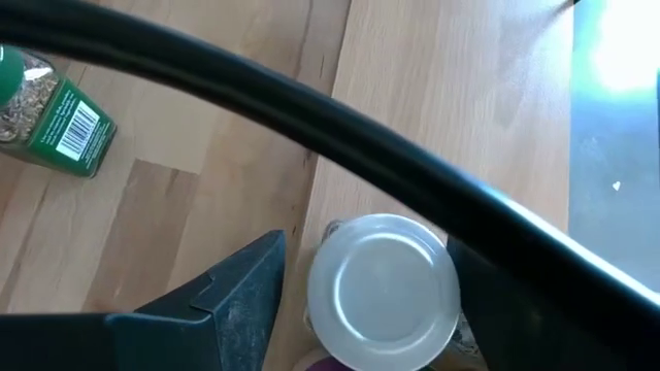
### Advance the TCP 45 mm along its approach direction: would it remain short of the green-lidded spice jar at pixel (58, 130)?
yes

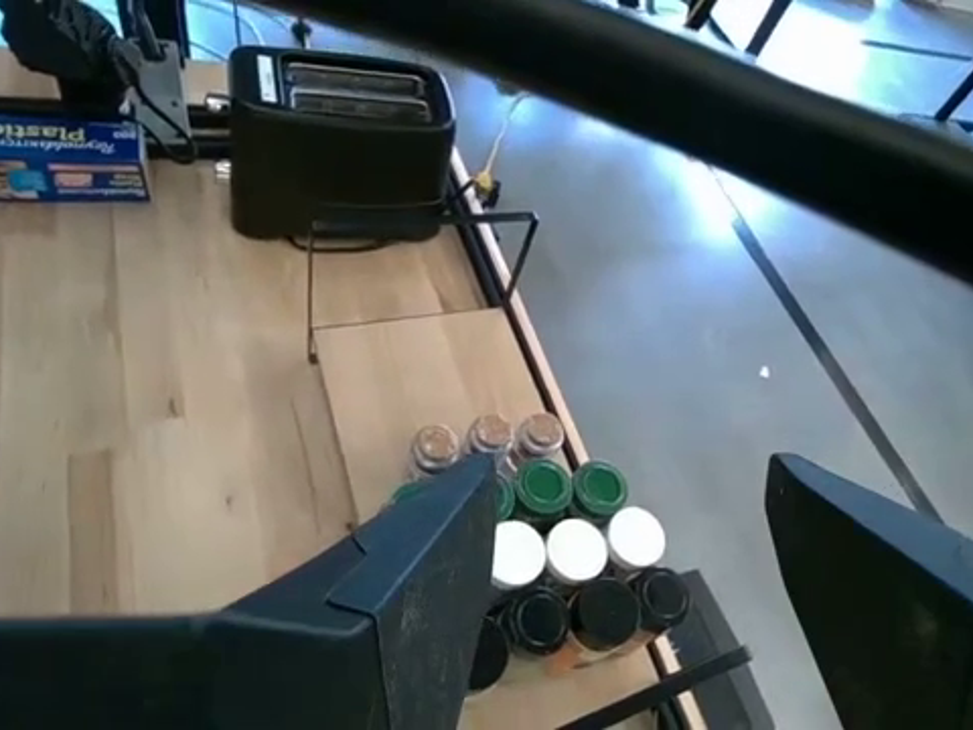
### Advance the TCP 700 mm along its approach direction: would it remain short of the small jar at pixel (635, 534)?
no

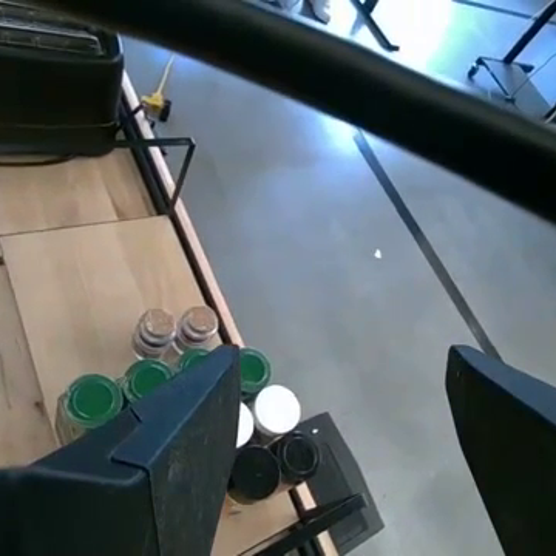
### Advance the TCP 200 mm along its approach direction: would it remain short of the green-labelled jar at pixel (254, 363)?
yes

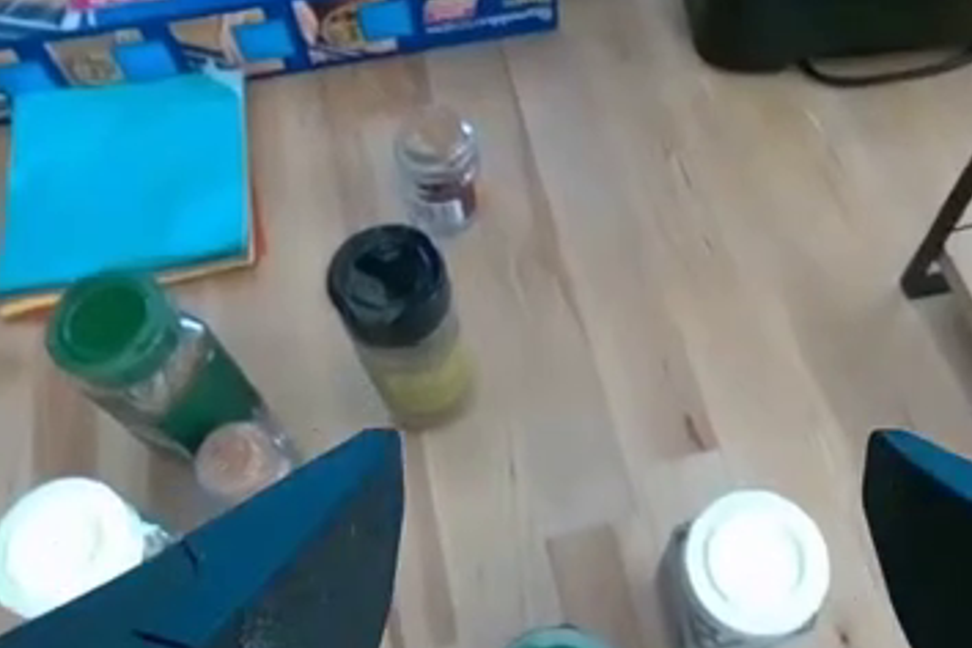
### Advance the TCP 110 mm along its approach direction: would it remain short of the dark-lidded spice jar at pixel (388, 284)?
yes

